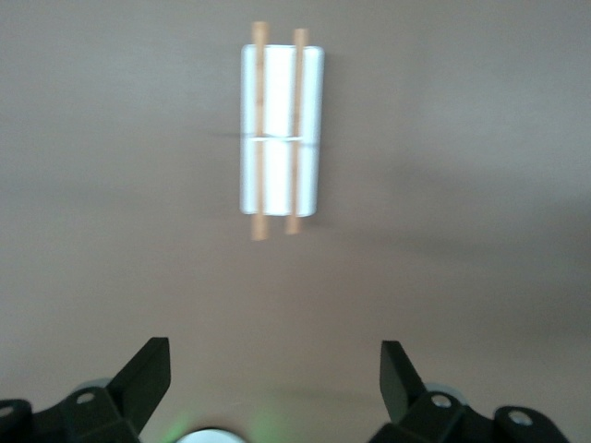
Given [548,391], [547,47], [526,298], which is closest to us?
[547,47]

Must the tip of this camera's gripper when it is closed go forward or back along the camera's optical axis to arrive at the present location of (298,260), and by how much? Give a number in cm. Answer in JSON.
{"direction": "forward", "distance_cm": 40.8}

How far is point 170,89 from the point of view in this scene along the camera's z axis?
50.6 cm

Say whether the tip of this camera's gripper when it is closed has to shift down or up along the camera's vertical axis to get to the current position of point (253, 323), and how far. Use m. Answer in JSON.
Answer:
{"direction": "down", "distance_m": 0.103}

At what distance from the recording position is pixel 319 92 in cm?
50.2

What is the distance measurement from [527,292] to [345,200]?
13.27 inches

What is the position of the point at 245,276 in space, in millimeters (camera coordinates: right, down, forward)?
(-86, 83, 581)

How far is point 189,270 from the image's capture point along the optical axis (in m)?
0.58

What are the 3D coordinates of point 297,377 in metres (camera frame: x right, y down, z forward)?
(-0.001, 0.268, 0.631)

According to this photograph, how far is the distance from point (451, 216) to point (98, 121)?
21.47 inches

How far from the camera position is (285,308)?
23.43 inches

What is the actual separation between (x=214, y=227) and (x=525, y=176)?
0.48 metres

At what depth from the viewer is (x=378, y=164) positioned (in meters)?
0.53

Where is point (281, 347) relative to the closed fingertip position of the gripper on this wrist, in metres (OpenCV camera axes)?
(-0.019, 0.148, 0.451)

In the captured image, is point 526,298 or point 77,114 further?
point 526,298

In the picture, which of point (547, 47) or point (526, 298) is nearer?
point (547, 47)

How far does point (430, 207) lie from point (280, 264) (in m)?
0.25

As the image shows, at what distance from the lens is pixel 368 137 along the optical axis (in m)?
0.52

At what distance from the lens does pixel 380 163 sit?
52.8 cm

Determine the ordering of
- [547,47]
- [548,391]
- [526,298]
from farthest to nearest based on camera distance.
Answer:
1. [548,391]
2. [526,298]
3. [547,47]

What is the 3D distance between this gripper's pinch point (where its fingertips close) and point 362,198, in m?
0.41

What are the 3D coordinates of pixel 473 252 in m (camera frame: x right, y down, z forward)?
(0.276, 0.043, 0.562)

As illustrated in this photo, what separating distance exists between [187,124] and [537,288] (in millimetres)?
606

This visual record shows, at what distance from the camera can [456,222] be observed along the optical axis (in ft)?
1.80

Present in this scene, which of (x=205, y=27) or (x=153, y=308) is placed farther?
(x=153, y=308)

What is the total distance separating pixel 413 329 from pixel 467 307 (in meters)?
0.10

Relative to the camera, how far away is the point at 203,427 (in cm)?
66.7
